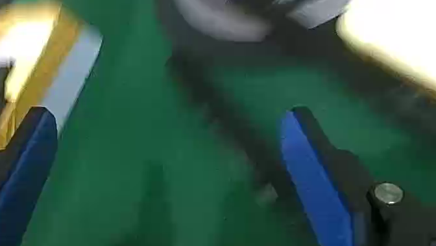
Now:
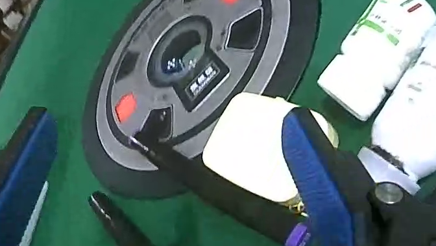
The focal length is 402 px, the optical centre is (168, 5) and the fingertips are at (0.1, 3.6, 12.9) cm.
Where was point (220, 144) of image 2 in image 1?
[365, 7]
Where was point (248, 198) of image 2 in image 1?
[399, 90]
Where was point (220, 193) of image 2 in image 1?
[355, 78]
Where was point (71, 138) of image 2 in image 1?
out of view
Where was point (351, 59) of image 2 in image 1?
out of view
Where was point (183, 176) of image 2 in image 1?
[296, 52]
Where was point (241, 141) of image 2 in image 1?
[399, 4]
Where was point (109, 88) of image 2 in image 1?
out of view
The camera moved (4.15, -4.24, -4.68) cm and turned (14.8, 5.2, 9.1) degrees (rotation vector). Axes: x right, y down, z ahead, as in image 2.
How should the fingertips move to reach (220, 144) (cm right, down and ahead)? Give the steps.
Same point in image 1: (365, 7)
Lens distortion: too large to triangulate
Depth by eye: about 19.2 cm
Right of the camera: about 2.6 cm
Down from the camera: about 6.9 cm
Offset = (right, down, depth) - fingertips = (2.6, 6.9, 19.2) - (0.1, 3.6, 12.9) = (2.5, 3.3, 6.3) cm
Between the fingers? no
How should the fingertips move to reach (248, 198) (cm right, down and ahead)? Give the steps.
Same point in image 1: (399, 90)
Lens distortion: too large to triangulate
Depth by eye: about 16.5 cm
Right of the camera: about 3.6 cm
Down from the camera: about 8.7 cm
Offset = (right, down, depth) - fingertips = (3.6, 8.7, 16.5) - (0.1, 3.6, 12.9) = (3.5, 5.1, 3.6) cm
Between the fingers? no
